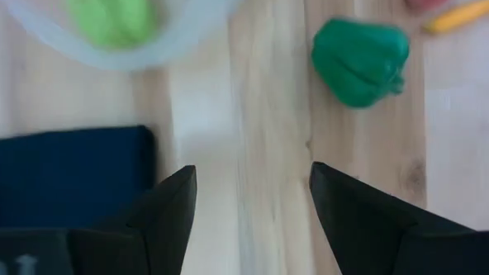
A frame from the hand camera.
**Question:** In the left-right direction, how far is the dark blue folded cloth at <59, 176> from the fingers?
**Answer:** It comes to 5 inches to the left.

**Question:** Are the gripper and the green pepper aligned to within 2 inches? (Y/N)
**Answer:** N.

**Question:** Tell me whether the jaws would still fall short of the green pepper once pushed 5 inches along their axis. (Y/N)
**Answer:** N.

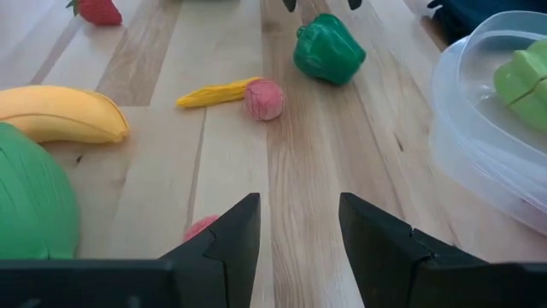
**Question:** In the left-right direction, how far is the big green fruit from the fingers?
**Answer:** It comes to 5 inches to the left.

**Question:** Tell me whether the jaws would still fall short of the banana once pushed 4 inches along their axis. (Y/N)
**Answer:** N.

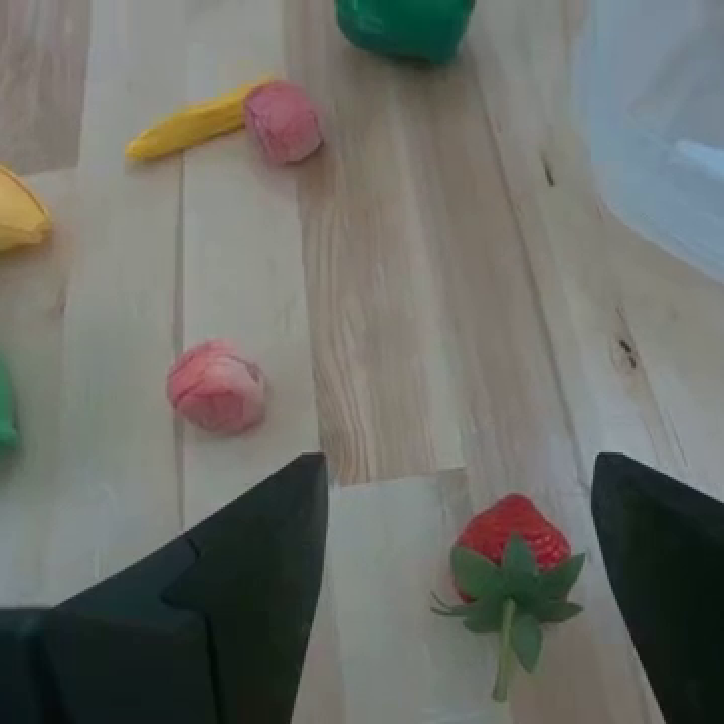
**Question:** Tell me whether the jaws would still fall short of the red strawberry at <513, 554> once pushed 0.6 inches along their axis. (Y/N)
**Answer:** Y.

